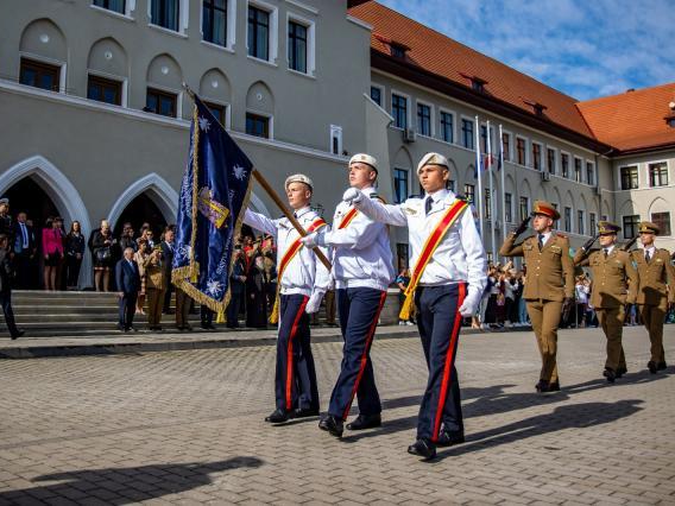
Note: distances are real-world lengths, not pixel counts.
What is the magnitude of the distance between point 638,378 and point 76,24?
19226mm

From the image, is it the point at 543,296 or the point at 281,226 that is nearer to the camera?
the point at 281,226

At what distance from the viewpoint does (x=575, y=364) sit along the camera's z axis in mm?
11620

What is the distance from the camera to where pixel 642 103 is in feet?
200

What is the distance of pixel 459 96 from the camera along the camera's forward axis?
40.2m

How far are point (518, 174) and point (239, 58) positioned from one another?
2540cm

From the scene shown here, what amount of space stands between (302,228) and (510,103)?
136 feet

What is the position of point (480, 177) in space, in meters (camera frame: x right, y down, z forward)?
(6.48, -3.41, 30.82)

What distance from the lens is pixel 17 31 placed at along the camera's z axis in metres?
20.2

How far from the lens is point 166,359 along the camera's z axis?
11.6 m

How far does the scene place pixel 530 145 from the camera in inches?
1866

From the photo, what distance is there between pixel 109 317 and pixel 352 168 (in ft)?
43.1

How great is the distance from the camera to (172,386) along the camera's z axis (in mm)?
8348

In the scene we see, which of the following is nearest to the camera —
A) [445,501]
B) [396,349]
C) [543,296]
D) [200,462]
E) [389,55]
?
[445,501]

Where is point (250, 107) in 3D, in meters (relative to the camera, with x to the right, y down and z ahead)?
(-3.36, -5.61, 26.42)

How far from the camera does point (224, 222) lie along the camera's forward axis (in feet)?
20.7

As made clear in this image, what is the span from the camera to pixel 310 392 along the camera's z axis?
6393mm

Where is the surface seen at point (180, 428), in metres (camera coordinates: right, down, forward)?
(-1.32, 1.47, 5.75)

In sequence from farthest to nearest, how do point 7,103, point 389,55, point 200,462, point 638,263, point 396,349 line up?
1. point 389,55
2. point 7,103
3. point 396,349
4. point 638,263
5. point 200,462

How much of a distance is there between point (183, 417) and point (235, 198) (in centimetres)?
205

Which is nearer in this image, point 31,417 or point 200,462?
point 200,462

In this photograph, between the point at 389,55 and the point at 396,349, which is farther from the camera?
the point at 389,55

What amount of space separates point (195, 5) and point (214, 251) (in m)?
20.8
